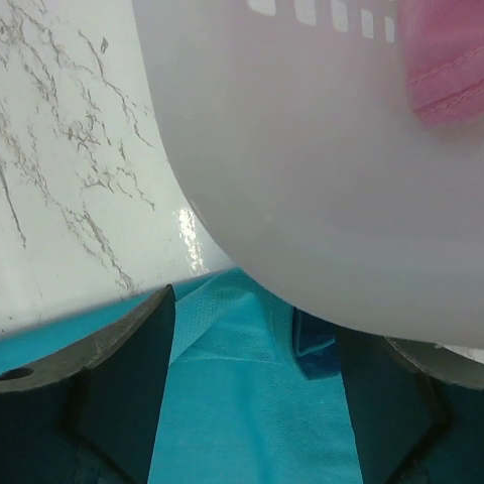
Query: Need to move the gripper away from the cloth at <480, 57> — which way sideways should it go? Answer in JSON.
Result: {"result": "left"}
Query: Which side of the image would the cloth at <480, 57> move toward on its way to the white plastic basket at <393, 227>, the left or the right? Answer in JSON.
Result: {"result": "left"}
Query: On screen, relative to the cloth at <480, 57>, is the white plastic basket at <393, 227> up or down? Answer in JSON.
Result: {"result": "down"}
